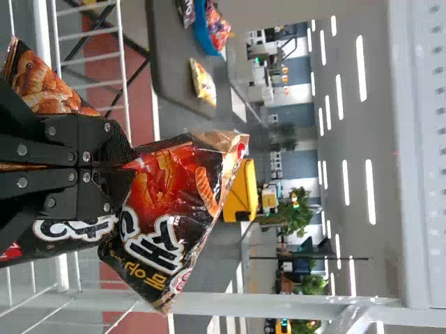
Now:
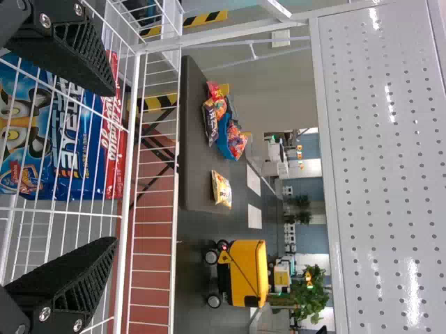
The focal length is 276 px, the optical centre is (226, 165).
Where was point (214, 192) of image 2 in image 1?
[195, 83]
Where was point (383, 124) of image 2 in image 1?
out of view
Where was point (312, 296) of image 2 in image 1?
[298, 214]
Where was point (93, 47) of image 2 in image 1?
moved
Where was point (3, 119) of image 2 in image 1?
out of view
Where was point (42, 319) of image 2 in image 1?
on the gripper
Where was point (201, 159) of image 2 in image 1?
[176, 40]
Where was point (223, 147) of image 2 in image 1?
[202, 34]
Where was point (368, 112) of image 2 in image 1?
out of view
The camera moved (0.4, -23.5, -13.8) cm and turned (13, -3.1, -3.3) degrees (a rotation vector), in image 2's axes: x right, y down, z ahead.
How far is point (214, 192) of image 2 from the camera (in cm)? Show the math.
Same point in image 1: (195, 83)
Lens distortion: small
Corrected for the turn = (195, 83) rotated by (-13, 3.1, 3.3) degrees = (214, 147)
Shift in y = 147 - 192 = -45 px
Pixels from centre = 147 - 165 = -18 px
Depth = (focal length * move down - pixels from centre * move ahead) / shift = (276 * (-23.5) - (-18) * (-13.8)) / (-45) = (-6486 - 248.4) / (-45) = -6734.4 / (-45) = 149.7 cm
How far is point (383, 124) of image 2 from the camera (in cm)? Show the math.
Same point in image 1: out of view, so can't triangulate
Depth by eye ~ 39.8 cm
